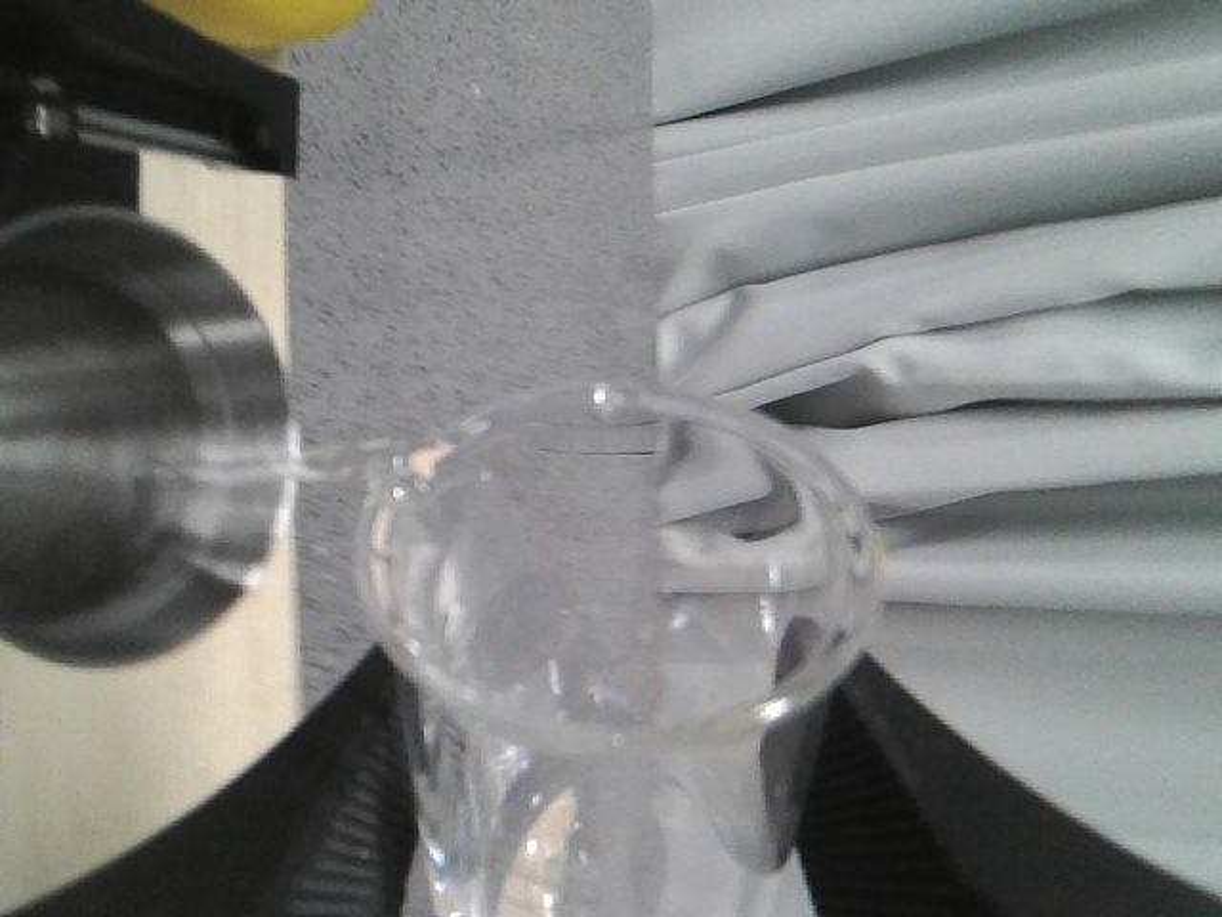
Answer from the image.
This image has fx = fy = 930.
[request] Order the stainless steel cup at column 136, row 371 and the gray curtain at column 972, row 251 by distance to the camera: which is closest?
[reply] stainless steel cup
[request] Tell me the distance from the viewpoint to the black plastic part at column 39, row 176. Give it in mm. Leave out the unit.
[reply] 116
